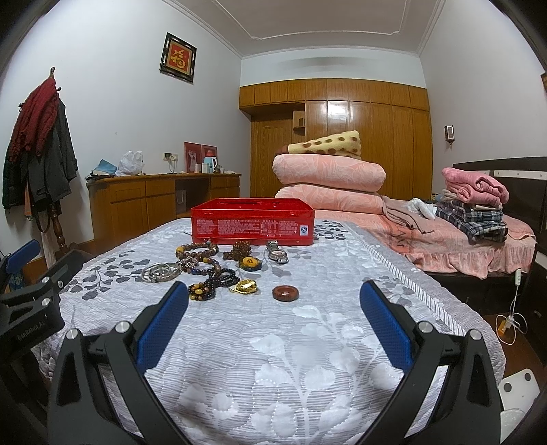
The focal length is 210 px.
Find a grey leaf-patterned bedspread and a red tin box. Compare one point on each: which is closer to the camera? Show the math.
Grey leaf-patterned bedspread: at (255, 368), depth ≈ 12.2 cm
Red tin box: at (223, 220), depth ≈ 39.2 cm
Depths: 12.2 < 39.2
Answer: grey leaf-patterned bedspread
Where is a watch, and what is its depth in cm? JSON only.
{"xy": [278, 255], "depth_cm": 33.5}
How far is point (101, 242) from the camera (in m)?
1.40
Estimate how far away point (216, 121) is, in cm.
309.8
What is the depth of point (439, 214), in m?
1.05
